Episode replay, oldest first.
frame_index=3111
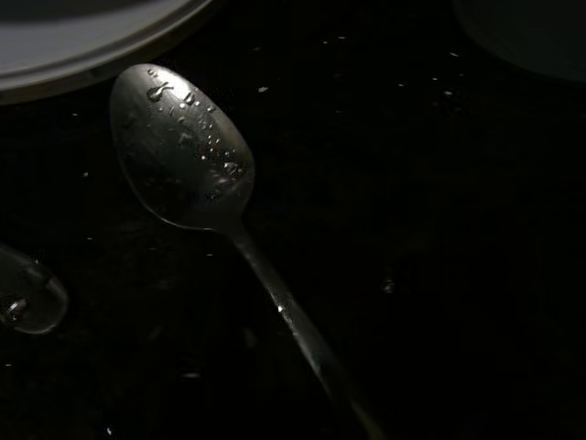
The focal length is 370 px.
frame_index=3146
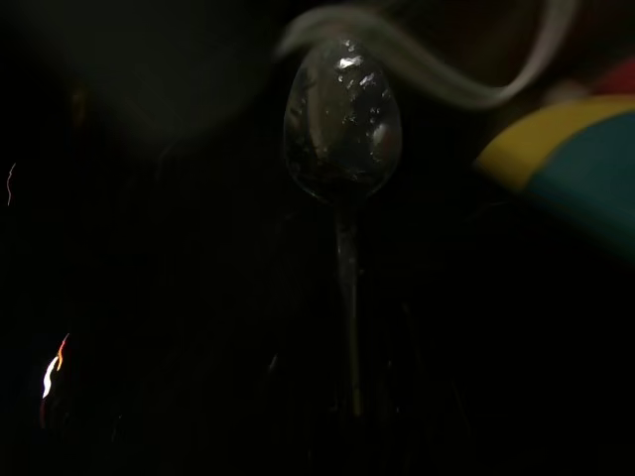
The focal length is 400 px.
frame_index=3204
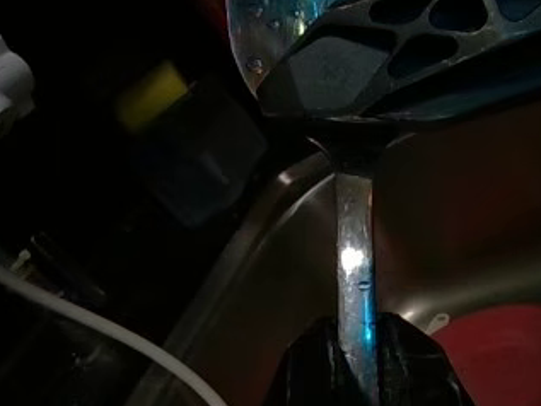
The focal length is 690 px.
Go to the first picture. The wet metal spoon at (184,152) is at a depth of 5 inches.
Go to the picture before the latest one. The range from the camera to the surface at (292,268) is 5 inches.
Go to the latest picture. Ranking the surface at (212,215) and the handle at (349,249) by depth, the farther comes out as the surface at (212,215).
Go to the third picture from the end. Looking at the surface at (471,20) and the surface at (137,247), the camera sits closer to the surface at (137,247).
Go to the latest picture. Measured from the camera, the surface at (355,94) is 4 inches away.
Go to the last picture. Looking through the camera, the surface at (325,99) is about 4 inches away.
